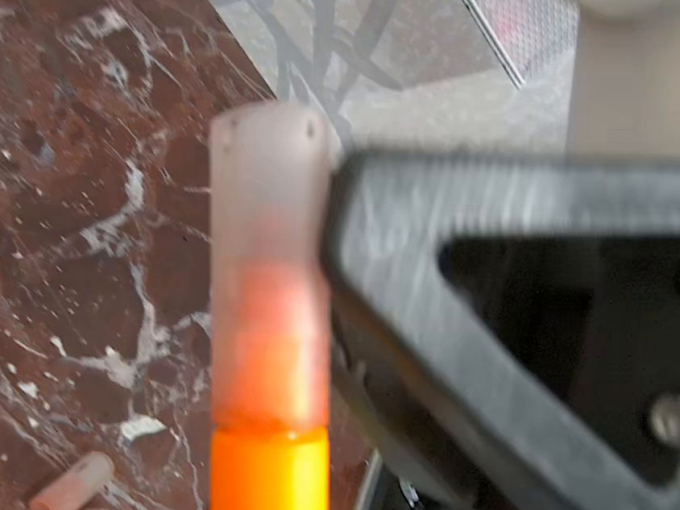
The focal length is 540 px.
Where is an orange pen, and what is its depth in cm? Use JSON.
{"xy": [274, 143], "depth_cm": 6.0}
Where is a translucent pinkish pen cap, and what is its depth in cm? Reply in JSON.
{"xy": [64, 495], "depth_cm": 23.4}
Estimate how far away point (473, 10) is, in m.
0.55
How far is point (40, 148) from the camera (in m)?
0.32
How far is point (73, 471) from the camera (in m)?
0.24
